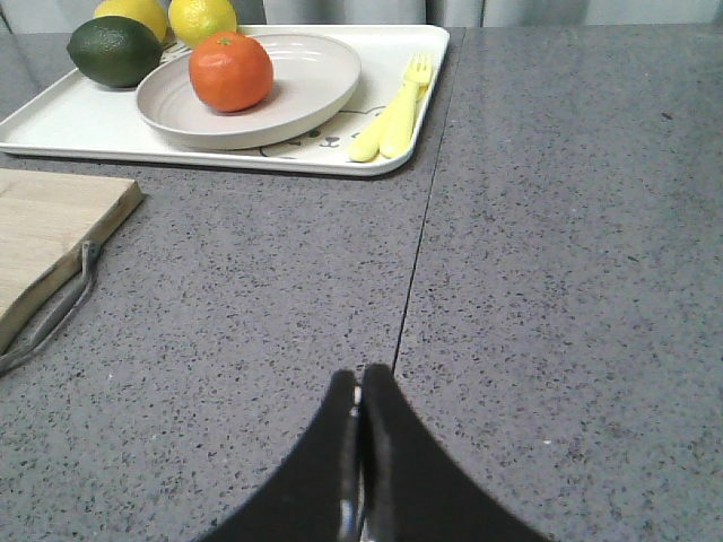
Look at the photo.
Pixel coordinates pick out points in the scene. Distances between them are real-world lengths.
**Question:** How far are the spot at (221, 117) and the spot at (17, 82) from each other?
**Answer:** ~11.1 inches.

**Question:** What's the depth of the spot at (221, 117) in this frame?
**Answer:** ~19.6 inches.

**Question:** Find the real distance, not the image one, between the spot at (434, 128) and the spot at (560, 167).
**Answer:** ~4.3 inches.

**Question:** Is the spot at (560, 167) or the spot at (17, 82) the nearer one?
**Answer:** The spot at (560, 167).

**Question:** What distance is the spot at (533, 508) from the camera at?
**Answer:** ~9.0 inches.

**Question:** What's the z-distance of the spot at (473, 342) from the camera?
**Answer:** ~11.6 inches.

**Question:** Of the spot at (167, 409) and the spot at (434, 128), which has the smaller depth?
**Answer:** The spot at (167, 409).

